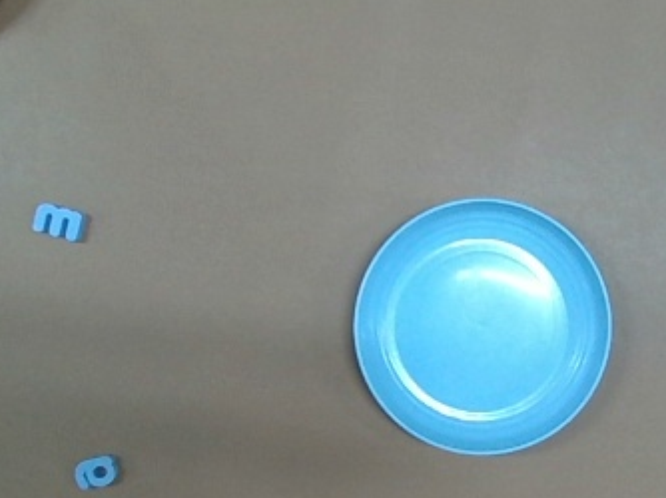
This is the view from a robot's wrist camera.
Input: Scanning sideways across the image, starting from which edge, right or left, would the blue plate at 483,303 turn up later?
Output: left
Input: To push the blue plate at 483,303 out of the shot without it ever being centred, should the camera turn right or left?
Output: left
